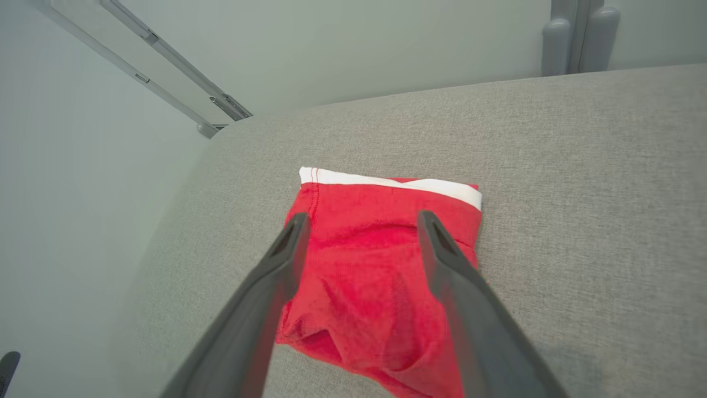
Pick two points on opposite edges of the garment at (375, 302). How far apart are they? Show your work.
Real size ≈ 13.9 cm
Edges: (369, 377), (387, 178)
Size in pixels = √((387 - 369)² + (377 - 178)²) = 200 px
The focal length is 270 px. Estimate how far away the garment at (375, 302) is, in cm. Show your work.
Depth = focal length · real size / size in pixels = 270 · 13.9 / 200 = 18.8 cm
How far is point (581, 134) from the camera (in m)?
0.223
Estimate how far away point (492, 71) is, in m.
0.545
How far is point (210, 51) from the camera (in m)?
0.788
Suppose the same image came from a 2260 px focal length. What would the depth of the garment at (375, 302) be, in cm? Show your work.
Depth = focal length · real size / size in pixels = 2260 · 13.9 / 200 = 157.1 cm
